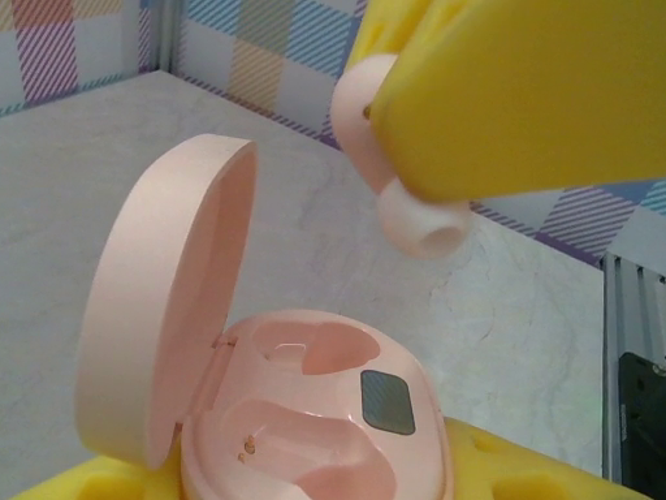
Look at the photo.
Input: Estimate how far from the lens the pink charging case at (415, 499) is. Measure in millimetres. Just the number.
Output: 63
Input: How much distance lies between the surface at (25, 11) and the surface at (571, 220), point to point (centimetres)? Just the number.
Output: 74.0
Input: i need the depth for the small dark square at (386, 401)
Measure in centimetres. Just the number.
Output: 8.1
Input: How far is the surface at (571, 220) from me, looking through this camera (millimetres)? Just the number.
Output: 706
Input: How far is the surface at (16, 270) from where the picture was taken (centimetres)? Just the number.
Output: 40.7
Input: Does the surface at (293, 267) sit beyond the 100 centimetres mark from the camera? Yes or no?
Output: no
